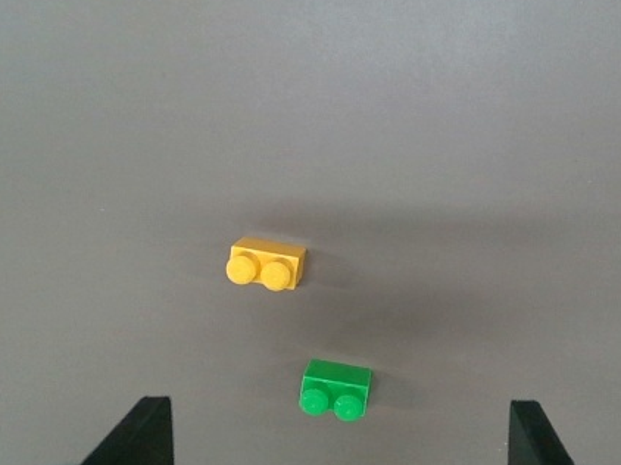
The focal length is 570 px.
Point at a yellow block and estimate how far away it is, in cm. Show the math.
Location: (272, 264)
Opposite edges: (229, 258), (302, 271)
Apparent span = √((302 − 229)² + (271 − 258)²) = 74 px
True span ≈ 6.5 cm
Depth = focal length × true span / apparent span = 570 × 6.5 / 74 = 50.1 cm
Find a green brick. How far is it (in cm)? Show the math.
Location: (334, 387)
Opposite edges: (303, 385), (366, 396)
Apparent span = √((366 − 303)² + (396 − 385)²) = 64 px
True span ≈ 6.0 cm
Depth = focal length × true span / apparent span = 570 × 6.0 / 64 = 53.4 cm
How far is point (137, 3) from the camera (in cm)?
51.7
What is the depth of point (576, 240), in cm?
53.6
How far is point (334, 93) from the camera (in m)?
0.523
